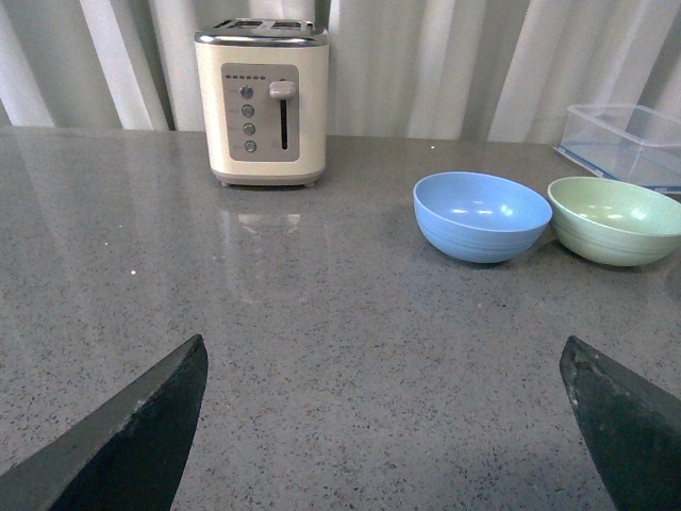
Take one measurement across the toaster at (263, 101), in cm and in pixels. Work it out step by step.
Physical span ≈ 14.4 cm
Edges: (202, 102), (325, 101)
Span in pixels = sqrt((325 - 202)^2 + (102 - 101)^2) = 123 px
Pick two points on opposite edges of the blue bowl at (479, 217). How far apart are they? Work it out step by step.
Physical span ≈ 11.6 cm
Edges: (414, 205), (541, 230)
Span in pixels = sqrt((541 - 414)^2 + (230 - 205)^2) = 129 px
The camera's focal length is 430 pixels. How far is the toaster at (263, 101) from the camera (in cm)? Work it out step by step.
Depth = focal length * physical span / span in pixels = 430 * 14.4 / 123 = 50.3 cm
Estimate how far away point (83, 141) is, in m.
0.708
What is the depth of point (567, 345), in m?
0.101
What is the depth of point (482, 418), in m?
0.271
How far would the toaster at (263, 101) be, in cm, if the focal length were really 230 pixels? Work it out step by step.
Depth = focal length * physical span / span in pixels = 230 * 14.4 / 123 = 26.9 cm
